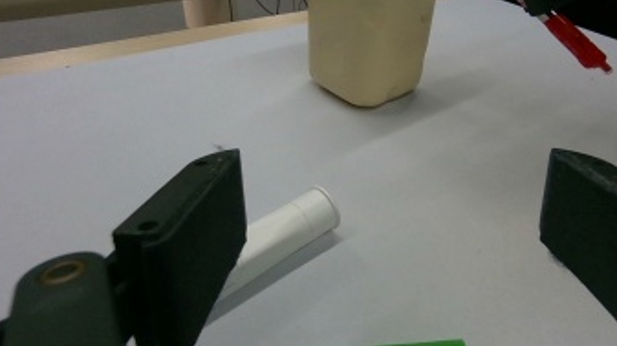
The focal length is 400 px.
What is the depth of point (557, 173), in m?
0.092
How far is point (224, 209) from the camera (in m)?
0.083
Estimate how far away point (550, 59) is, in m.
0.467
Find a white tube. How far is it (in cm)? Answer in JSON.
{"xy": [304, 220], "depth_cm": 20.7}
